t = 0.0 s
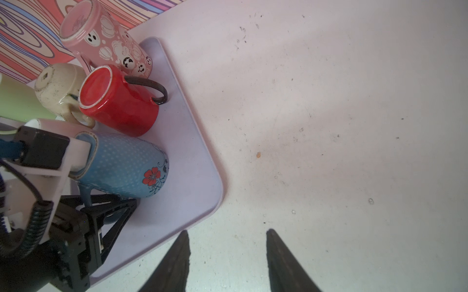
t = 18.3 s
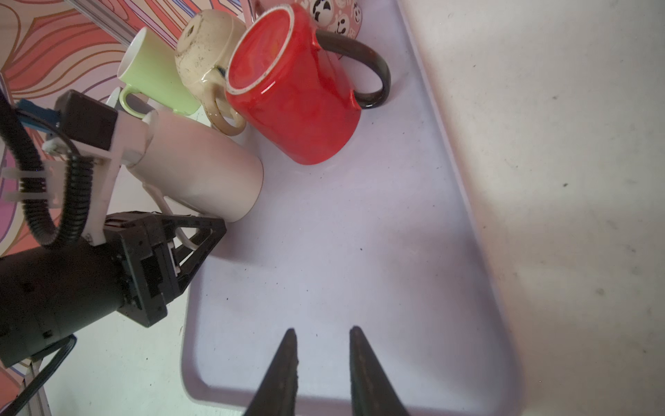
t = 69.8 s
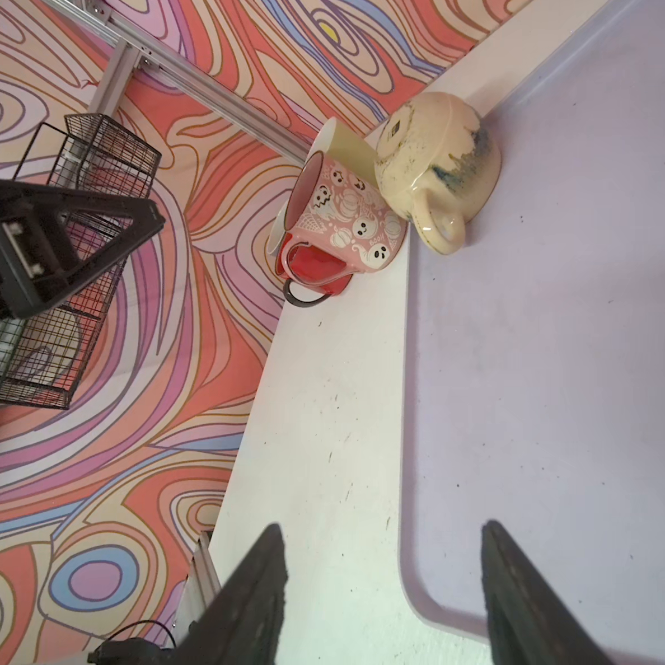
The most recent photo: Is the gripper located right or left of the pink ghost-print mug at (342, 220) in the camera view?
Right.
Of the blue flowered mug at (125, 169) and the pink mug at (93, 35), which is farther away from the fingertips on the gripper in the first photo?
The pink mug.
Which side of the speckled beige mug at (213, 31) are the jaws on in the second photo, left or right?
Right.
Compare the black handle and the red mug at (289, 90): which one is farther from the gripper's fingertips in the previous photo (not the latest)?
The black handle.
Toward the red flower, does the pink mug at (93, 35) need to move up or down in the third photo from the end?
Down.
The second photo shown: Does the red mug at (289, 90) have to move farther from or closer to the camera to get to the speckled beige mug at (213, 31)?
Farther.
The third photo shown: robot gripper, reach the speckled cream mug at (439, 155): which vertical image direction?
Up.
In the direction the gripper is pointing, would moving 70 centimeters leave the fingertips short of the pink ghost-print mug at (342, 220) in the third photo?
No.
